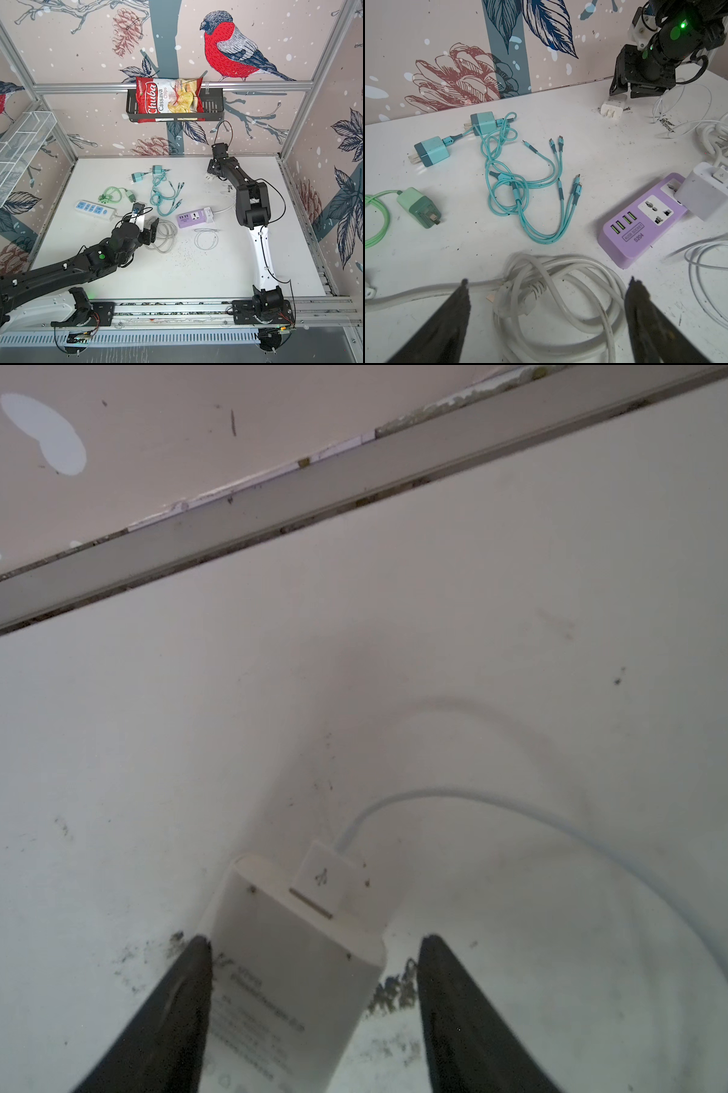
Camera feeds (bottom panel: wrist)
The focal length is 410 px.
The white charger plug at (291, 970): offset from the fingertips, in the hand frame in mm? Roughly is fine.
Left: 5 mm, down: 6 mm, forward: 1 mm
